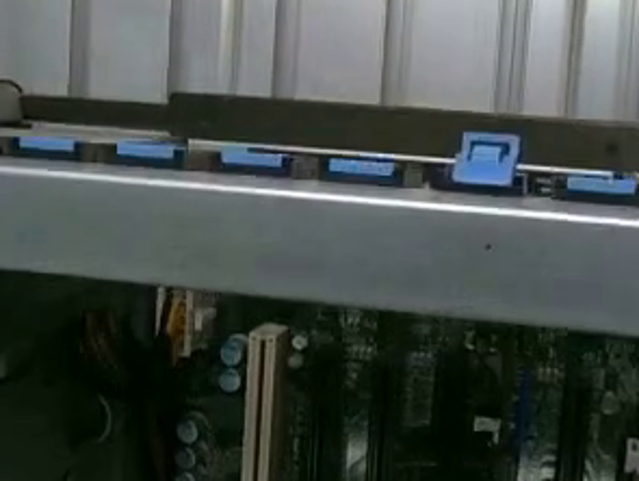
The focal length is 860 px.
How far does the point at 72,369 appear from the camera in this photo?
0.843 feet

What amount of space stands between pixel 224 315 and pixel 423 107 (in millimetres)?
100

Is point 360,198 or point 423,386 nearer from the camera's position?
point 360,198

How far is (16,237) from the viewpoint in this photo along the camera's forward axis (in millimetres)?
145

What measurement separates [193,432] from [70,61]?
14.4 cm

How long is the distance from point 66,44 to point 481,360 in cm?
19.1

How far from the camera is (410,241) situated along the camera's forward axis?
12.8 centimetres

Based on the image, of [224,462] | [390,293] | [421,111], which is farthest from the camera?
[224,462]

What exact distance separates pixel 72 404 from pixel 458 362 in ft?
0.397

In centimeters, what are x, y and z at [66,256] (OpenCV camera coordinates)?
(-4.1, 0.3, 14.3)

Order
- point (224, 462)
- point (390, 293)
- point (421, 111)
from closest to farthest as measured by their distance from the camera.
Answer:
point (390, 293)
point (421, 111)
point (224, 462)

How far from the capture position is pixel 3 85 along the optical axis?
31.9cm

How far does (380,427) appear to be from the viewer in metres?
0.293

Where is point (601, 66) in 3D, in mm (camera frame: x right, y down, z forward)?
(94, -58, 276)

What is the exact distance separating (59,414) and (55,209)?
0.127m

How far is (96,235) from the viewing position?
14.1cm

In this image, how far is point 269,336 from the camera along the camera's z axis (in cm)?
28.7

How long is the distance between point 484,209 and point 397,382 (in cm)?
17.3

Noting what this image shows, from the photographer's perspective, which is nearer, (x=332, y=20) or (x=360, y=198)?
(x=360, y=198)

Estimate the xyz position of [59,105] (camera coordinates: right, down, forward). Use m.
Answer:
(-0.097, -0.051, 0.326)

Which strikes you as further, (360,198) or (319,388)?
(319,388)

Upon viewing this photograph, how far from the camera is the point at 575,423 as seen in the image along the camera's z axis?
0.274m

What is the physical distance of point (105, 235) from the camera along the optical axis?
0.141 metres
